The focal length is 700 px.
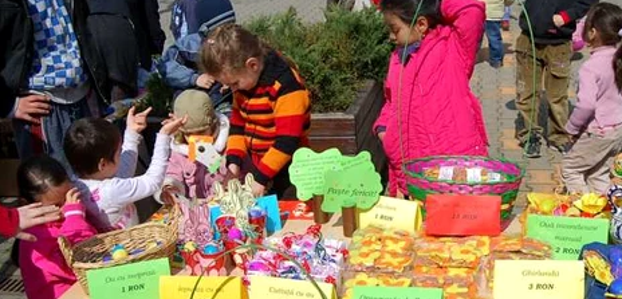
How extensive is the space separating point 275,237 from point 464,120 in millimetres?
1095

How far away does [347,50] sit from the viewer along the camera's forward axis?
5375mm

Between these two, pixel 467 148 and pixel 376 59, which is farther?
pixel 376 59

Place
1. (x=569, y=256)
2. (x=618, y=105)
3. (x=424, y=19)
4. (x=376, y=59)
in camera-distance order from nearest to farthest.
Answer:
(x=569, y=256)
(x=424, y=19)
(x=618, y=105)
(x=376, y=59)

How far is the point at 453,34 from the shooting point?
3142 millimetres

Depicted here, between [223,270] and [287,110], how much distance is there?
98 centimetres

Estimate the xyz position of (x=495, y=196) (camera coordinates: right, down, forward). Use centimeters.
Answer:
(68, 17, 255)

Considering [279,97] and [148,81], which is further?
[148,81]

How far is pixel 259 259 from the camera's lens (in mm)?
2373

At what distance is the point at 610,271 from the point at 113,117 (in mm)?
3060

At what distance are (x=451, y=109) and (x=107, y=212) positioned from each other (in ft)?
5.16

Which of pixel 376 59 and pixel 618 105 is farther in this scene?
pixel 376 59

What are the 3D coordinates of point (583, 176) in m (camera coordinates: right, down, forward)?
(1.79, 0.18, 4.57)

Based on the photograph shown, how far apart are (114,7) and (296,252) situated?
308 centimetres

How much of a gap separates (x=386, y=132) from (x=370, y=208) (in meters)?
0.75

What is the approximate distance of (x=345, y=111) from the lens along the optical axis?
461 centimetres

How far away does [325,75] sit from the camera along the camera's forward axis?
195 inches

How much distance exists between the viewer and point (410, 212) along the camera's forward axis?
2655mm

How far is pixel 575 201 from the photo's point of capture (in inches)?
101

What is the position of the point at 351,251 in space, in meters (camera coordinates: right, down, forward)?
(0.14, 0.36, 2.46)

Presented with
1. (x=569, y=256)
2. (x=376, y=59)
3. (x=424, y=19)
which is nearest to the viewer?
(x=569, y=256)

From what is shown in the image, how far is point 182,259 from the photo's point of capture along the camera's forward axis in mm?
2596

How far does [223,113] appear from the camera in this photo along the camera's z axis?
14.1 ft
